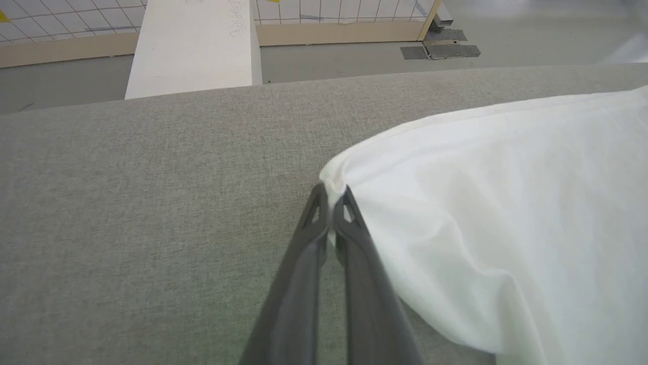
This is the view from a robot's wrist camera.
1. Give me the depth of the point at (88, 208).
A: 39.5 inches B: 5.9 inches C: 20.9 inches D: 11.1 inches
B
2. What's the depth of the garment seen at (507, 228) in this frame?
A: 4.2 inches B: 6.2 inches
B
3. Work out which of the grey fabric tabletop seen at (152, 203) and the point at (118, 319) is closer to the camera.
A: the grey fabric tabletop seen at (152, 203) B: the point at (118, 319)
B
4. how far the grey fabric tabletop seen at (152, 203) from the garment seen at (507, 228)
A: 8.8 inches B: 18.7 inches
A
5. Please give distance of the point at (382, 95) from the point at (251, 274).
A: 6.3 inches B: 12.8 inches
A
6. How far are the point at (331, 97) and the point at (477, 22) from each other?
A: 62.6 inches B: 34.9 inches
B
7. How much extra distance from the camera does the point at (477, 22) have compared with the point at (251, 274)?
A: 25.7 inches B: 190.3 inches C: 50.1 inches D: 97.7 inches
A
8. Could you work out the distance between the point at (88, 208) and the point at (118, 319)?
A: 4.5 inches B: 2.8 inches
B
